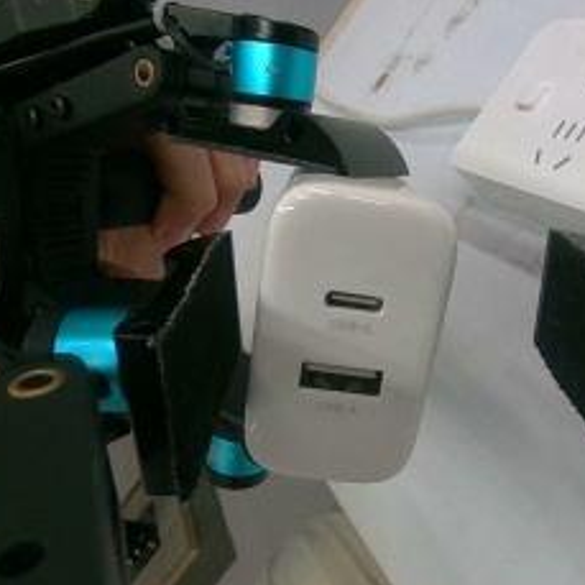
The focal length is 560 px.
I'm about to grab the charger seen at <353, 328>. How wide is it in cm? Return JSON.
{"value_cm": 2.7}
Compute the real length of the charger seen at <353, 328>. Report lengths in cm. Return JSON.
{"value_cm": 4.7}
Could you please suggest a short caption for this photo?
White USB charger beside a gripper
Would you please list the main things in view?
A white charger, black gripper parts with bright blue cylinders, a hand, a white power strip and a pale tabletop are in view.
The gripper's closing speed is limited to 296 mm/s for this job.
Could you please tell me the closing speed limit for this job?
296 mm/s
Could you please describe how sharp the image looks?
Slightly soft and a bit grainy
